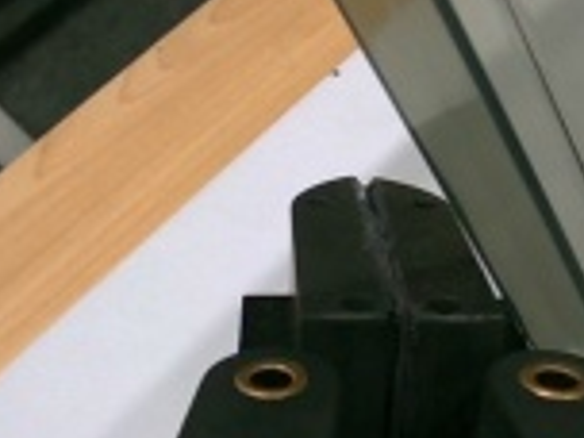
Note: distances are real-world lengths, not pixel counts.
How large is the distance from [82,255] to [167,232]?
0.047 meters

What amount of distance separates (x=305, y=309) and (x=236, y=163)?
0.518 ft

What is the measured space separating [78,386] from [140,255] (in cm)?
4.1

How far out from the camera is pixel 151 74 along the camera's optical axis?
12.53 inches

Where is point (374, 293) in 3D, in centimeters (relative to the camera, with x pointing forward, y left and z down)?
(9.2, -0.9, 0.8)

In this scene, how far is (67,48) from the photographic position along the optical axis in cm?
159.0

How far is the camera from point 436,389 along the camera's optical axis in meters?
0.087

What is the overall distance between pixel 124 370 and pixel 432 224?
12.2 cm

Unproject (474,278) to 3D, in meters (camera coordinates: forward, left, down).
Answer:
(0.095, -0.021, 0.007)

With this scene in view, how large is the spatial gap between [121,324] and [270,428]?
15.3cm

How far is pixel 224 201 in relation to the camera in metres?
0.234

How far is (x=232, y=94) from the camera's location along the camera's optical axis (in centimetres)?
29.7

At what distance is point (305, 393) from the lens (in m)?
0.076

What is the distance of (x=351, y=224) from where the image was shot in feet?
0.364

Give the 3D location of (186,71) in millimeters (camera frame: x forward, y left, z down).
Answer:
(314, 39, -54)

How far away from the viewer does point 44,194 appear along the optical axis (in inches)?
11.56

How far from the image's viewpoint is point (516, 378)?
7.9 centimetres

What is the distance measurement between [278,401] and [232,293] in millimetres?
139
